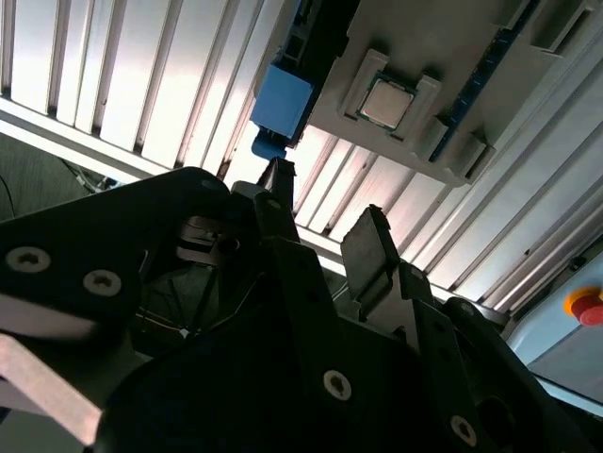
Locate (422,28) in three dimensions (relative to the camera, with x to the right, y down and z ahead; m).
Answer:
(0.092, -0.147, 0.279)

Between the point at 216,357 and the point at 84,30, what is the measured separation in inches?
13.25

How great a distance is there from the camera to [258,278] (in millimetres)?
93

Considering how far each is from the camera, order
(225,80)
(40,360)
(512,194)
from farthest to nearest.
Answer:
1. (512,194)
2. (225,80)
3. (40,360)

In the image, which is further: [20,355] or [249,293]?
[249,293]

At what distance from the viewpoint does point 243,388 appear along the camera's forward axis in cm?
6.4

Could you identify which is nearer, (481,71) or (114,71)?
(481,71)

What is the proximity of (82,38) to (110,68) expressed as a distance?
0.095 ft

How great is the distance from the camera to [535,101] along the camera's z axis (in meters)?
0.309

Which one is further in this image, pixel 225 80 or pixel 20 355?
pixel 225 80

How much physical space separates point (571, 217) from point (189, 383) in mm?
418

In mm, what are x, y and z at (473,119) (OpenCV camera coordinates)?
(146, -88, 312)

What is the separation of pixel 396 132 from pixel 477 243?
0.519 ft

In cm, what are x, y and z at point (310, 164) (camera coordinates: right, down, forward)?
(1.0, -5.6, 35.1)

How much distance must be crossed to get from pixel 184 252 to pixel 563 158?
0.361 m

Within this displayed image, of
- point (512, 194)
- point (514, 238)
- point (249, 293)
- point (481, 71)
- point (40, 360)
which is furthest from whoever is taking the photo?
point (514, 238)

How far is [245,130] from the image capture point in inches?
13.27

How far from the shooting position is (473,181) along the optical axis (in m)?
0.317

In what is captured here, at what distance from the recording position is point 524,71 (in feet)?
0.956

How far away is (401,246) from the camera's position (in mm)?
394

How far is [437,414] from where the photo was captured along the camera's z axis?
6.7cm

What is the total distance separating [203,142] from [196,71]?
0.063 metres

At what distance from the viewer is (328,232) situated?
1.292ft
